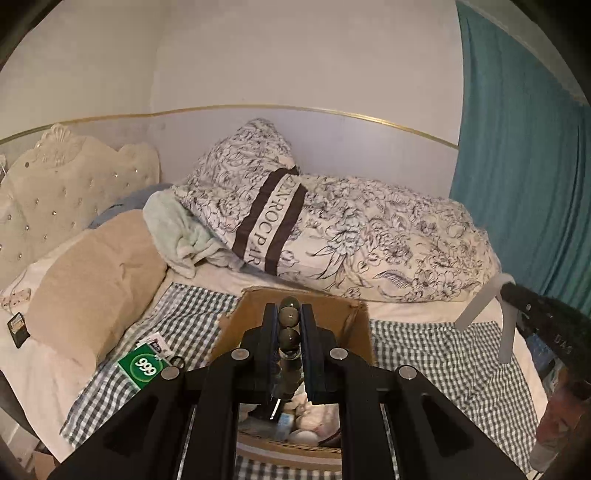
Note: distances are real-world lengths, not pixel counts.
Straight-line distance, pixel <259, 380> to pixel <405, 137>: 136 cm.
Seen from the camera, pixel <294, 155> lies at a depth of 121 cm.
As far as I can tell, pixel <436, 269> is 61 cm from the camera.
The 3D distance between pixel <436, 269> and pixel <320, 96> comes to 104 cm.
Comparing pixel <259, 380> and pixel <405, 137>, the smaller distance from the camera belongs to pixel <259, 380>.
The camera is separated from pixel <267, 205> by 59 cm.
